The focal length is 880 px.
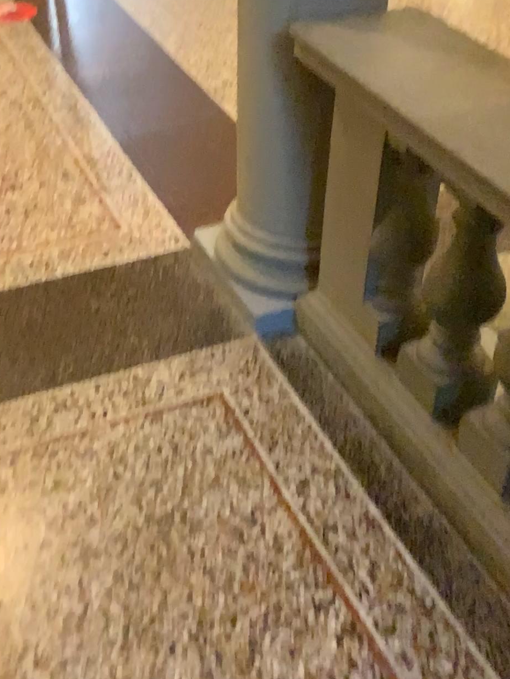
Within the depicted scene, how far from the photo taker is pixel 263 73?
89.7 inches

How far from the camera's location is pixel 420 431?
2.11 metres

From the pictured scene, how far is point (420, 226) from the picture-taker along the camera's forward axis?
6.85 feet

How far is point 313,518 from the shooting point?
2.07 m

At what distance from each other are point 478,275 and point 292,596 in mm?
824

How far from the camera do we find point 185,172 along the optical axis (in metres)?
3.42

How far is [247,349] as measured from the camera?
2555 millimetres

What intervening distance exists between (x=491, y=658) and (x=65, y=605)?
90 cm

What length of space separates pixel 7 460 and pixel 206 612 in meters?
0.68

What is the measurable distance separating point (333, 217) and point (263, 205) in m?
0.35

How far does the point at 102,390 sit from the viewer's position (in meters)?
2.41

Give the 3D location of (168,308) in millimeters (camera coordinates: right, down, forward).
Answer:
(-265, -96, 2703)

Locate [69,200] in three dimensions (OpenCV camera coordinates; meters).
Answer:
(-0.68, -0.51, 3.22)

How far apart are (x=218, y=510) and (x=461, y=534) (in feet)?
1.86

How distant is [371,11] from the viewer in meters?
2.19

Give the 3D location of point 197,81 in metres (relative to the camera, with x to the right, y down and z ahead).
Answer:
(-0.26, -1.17, 4.01)

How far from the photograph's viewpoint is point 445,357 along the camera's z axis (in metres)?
2.04

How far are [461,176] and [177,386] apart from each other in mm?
1115
